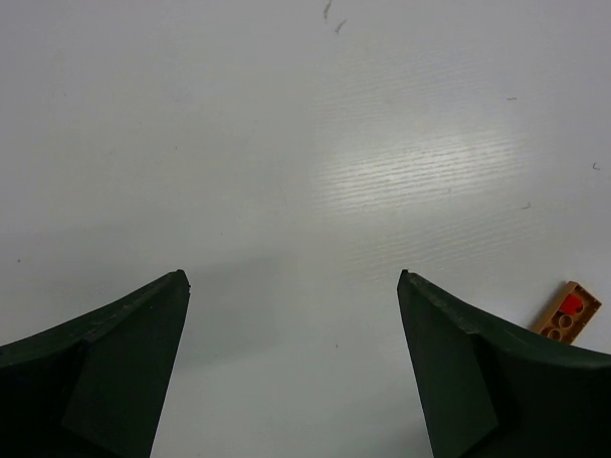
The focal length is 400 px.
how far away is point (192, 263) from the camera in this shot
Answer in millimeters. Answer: 316
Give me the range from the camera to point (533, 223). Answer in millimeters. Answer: 337
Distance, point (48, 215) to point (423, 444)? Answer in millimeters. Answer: 365
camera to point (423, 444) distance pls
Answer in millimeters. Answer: 341
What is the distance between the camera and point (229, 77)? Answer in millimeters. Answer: 309
